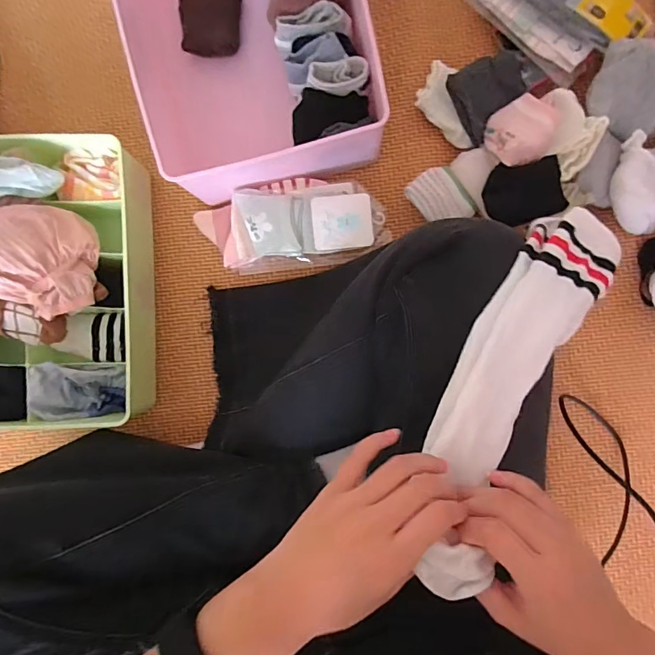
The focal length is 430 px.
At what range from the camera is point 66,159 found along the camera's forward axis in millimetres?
522

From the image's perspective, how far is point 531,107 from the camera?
0.452 m

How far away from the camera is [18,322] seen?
0.478m

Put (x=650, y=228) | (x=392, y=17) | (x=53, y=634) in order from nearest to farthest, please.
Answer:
(x=53, y=634) < (x=650, y=228) < (x=392, y=17)

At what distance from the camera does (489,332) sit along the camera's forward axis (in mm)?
313

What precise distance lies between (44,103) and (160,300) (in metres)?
0.289

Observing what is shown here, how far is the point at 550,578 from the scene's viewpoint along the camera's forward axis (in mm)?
232

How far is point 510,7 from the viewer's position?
0.487m

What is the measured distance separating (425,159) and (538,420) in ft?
1.089

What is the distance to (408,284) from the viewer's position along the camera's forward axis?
34.7 cm

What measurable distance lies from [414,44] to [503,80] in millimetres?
121

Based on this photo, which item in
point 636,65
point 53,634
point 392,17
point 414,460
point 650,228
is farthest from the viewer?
point 392,17

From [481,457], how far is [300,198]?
0.340m

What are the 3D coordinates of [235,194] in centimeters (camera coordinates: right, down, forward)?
(-10.4, -15.1, 50.8)

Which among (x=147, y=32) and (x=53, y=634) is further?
(x=147, y=32)

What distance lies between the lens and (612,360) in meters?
0.497

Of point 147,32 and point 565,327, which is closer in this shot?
point 565,327

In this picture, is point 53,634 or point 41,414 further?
point 41,414

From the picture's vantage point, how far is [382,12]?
53.6cm

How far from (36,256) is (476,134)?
19.22 inches

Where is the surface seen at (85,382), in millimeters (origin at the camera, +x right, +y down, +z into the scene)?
(-279, 64, 517)

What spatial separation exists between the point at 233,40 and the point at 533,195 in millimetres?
393

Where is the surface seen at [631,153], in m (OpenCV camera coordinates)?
(0.324, -0.184, 0.449)
